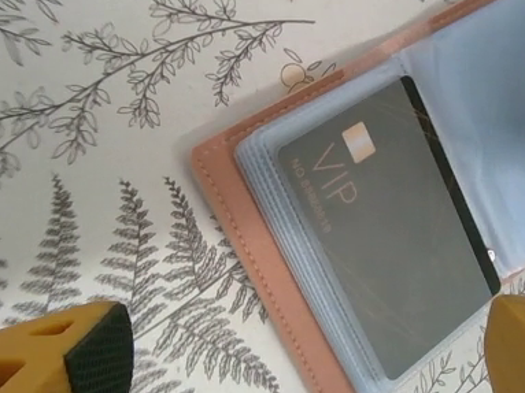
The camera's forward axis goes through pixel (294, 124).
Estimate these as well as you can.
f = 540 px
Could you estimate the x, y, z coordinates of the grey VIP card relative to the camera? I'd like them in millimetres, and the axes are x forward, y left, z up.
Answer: 176, -24, -17
